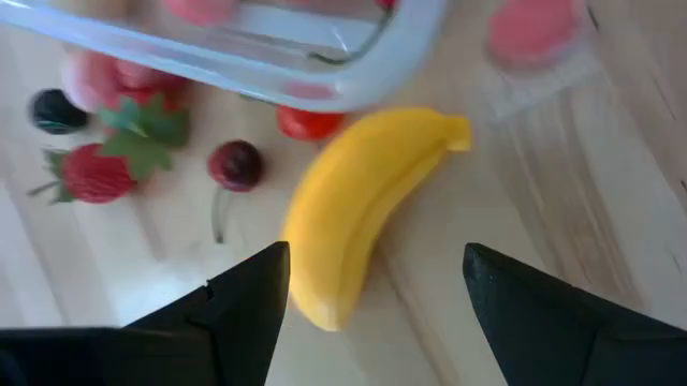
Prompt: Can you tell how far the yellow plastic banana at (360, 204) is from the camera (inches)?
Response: 4.5 in

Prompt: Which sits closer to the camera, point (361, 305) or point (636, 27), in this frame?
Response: Point (636, 27)

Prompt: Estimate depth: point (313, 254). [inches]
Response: 4.8 in

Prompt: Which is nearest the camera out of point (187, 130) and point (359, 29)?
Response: Point (359, 29)

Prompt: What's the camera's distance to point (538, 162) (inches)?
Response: 4.8 in

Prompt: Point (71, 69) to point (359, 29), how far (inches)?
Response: 5.4 in

